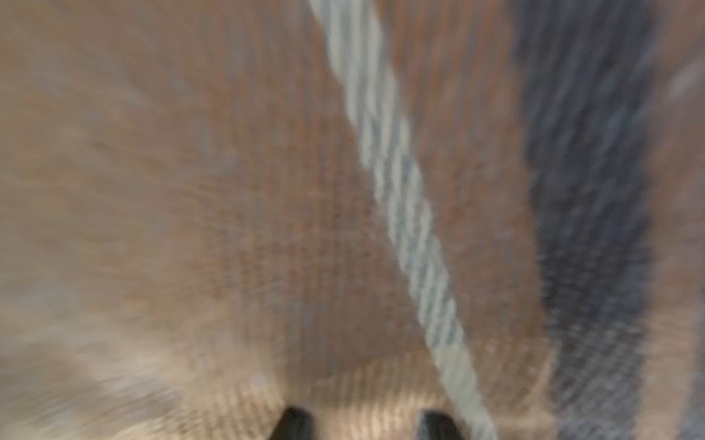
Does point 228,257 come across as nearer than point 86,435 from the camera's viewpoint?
Yes

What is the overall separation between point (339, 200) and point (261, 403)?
52 mm

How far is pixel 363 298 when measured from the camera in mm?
83

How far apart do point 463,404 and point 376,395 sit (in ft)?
0.067

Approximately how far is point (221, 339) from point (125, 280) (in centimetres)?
2.3

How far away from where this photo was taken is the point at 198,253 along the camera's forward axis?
0.079m

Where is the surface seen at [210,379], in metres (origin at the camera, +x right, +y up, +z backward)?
(-0.033, -0.035, -0.092)

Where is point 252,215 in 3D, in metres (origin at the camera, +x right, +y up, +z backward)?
(-0.019, 0.001, -0.075)

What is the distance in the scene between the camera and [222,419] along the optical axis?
0.313 feet

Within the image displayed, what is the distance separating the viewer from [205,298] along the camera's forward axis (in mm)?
83

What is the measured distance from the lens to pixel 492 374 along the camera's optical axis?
0.090 m

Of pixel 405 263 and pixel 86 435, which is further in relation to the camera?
pixel 86 435

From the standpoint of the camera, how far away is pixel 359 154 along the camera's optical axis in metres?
0.070

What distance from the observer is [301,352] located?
89 mm

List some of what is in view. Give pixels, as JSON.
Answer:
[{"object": "scarf", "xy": [145, 171]}]

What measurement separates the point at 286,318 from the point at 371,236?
0.084ft

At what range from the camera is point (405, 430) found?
9.6 centimetres
